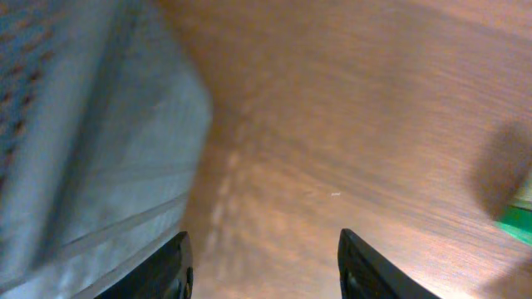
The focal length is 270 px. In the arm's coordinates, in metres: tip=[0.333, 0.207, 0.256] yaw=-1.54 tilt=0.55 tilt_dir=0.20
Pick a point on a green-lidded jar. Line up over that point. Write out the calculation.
Green-lidded jar: at (514, 223)
Going straight down, the gripper lands at: (286, 192)
Error right in the picture ≈ 0.248 m
Error up in the picture ≈ -0.026 m
Picture right, in the arm's axes = (cos(yaw), sin(yaw)) = (cos(-1.54), sin(-1.54)) = (0.031, -1.000)
Picture up, in the arm's axes = (-sin(yaw), cos(yaw)) = (1.000, 0.031)
Move = error right × picture right + error up × picture up = 0.248 × (0.031, -1.000) + (-0.026) × (1.000, 0.031) = (-0.018, -0.249) m
New position = tip + move = (0.333, 0.207) + (-0.018, -0.249) = (0.315, -0.042) m
Length of the move = √((-0.018)² + (-0.249)²) = 0.250 m
Lined up already (within 0.02 m)? 0.250 ≥ 0.02, so no
